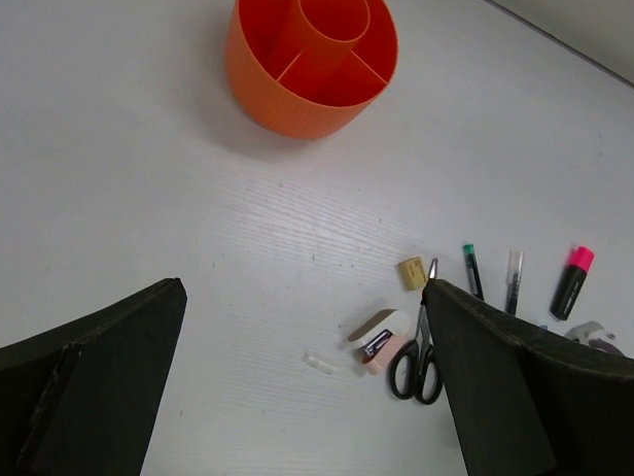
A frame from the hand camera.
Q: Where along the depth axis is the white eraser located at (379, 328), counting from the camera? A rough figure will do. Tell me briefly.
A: I'd estimate 39cm.
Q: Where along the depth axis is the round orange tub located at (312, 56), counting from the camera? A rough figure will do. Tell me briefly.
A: I'd estimate 33cm.
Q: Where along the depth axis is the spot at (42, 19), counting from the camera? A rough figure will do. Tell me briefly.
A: I'd estimate 35cm.
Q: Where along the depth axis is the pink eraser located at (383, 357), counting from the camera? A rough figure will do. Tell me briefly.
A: I'd estimate 39cm.
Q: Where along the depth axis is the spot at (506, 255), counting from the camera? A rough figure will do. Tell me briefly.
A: I'd estimate 50cm.
